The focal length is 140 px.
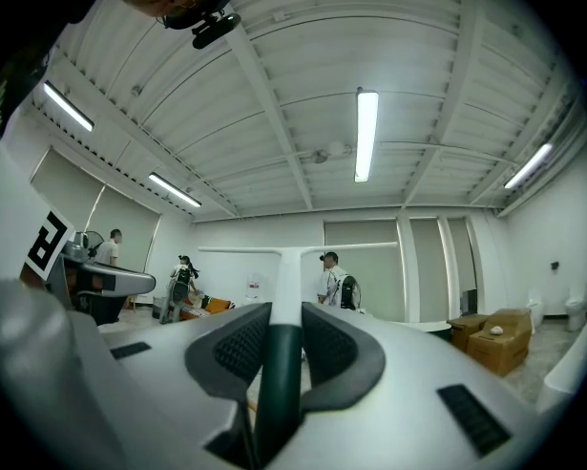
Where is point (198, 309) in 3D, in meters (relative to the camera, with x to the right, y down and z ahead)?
(-1.998, 1.564, 2.495)

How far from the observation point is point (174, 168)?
1813mm

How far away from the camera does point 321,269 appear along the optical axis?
2660 millimetres

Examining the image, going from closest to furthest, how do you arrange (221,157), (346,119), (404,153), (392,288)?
1. (346,119)
2. (404,153)
3. (221,157)
4. (392,288)

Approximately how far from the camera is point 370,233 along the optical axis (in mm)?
2708

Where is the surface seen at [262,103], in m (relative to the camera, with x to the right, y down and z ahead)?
(-0.272, -1.193, 1.017)

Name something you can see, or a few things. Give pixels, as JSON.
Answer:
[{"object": "white blade", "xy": [298, 249]}]

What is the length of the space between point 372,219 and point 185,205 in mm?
4683

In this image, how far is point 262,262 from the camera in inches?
118.80

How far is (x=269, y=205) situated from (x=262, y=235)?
2.305 ft

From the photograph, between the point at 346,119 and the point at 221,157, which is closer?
the point at 346,119

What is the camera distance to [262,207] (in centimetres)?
326.3

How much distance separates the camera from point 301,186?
7.335 feet

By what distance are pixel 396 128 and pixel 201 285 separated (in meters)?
4.79

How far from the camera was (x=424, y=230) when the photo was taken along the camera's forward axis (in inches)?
92.14

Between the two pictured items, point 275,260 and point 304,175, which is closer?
point 304,175

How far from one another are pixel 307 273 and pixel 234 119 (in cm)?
266.4

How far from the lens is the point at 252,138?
63.01 inches
